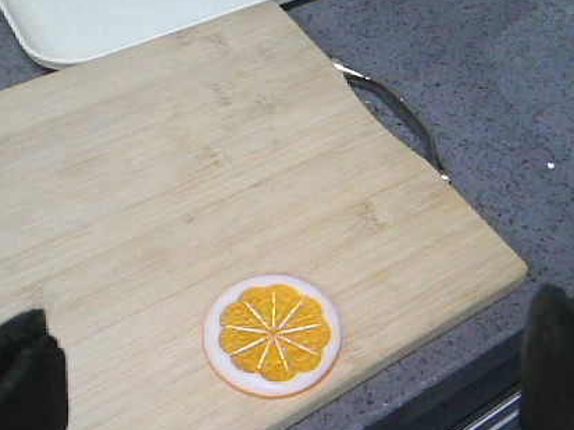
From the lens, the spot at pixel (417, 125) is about 38.4 cm away.
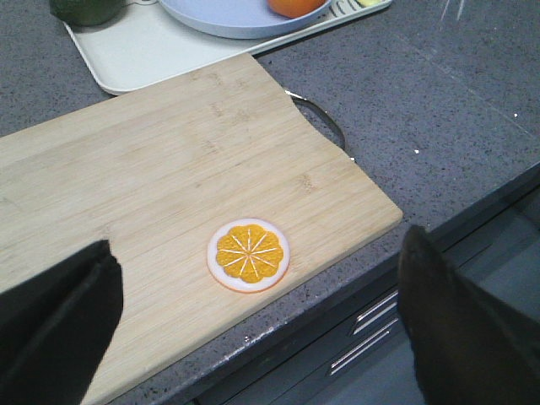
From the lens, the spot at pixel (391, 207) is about 32.1 cm away.
